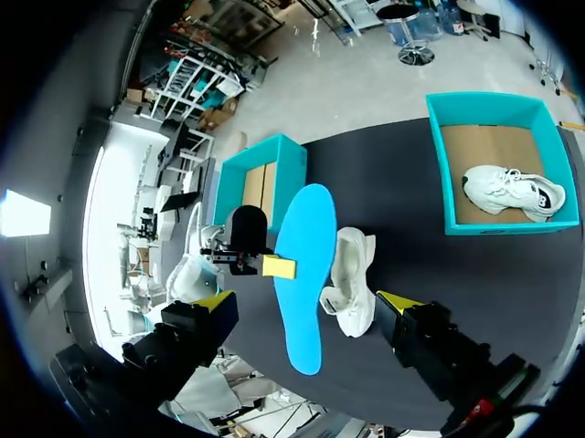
How far is the spot at (411,216) to the spot at (335,199) (meters)? Format: JSON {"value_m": 0.23}
Estimate the distance between the camera and the spot at (172,89). Use meters. Format: JSON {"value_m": 2.21}
closer one? the spot at (154,216) / the spot at (159,198)
Format: JSON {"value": "spot at (159,198)"}
How far does the camera sit from the spot at (335,199) (meters)? Format: JSON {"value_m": 0.57}
At what distance from the camera does the spot at (147,267) appear (meters)? Format: JSON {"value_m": 3.04}
Quick one: depth of the spot at (403,140) (meters)? Format: JSON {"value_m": 0.45}
the depth at the spot at (411,216) (meters)? Format: JSON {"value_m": 0.43}
How far is the spot at (159,198) to the spot at (154,216) (meters)? Format: JSON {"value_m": 1.14}
